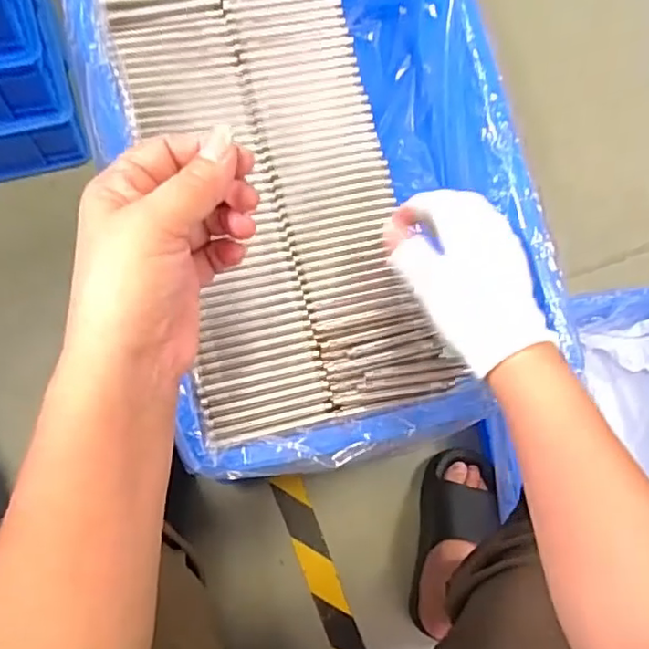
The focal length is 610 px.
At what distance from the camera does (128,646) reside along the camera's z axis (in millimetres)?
279

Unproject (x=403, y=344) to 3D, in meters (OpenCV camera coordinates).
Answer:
(0.059, 0.017, 0.456)

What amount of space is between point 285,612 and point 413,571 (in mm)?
182

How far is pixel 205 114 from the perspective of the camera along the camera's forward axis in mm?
496

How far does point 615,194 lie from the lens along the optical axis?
3.181ft

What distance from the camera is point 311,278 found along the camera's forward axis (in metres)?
0.474

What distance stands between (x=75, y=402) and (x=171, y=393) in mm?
45

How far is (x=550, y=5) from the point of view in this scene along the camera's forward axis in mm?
945

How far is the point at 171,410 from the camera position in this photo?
294 mm

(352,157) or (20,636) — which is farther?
(352,157)

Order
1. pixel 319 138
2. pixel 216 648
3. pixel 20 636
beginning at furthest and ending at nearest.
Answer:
1. pixel 319 138
2. pixel 216 648
3. pixel 20 636

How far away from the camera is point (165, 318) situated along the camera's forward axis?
0.911ft

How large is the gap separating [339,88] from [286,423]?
0.276 m

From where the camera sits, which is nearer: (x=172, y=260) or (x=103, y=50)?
(x=172, y=260)

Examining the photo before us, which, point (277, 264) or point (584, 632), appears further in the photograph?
point (277, 264)

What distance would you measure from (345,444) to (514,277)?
15.9 cm

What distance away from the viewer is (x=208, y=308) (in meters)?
0.449

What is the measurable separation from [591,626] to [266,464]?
22.3 centimetres

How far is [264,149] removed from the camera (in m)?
0.502

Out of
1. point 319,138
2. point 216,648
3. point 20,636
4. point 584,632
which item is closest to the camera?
point 20,636

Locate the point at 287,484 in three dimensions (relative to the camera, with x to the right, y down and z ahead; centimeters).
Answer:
(-5.2, 22.0, 80.5)

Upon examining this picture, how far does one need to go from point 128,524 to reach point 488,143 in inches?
15.39

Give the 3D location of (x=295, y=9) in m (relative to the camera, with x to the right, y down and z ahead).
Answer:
(-0.024, -0.242, 0.532)
